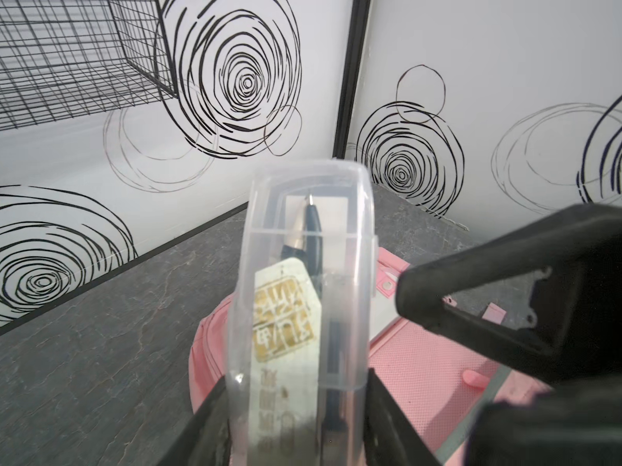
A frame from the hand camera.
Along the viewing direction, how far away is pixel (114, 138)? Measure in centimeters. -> 41.6 cm
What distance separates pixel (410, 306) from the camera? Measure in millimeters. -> 98 mm
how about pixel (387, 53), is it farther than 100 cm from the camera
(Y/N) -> N
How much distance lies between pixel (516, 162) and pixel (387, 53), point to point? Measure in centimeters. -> 36.8 cm
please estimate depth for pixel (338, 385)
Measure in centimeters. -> 8.1 cm
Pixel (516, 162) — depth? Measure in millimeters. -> 551 mm
